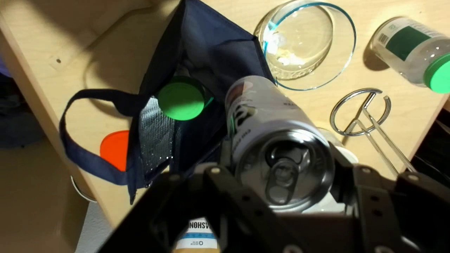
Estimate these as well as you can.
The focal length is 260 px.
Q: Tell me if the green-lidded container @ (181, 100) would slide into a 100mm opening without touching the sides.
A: yes
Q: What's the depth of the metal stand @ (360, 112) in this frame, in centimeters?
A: 60.8cm
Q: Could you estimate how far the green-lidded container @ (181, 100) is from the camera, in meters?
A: 0.324m
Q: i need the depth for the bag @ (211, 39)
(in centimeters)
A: 39.7cm
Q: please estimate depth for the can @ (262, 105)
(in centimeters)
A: 17.2cm
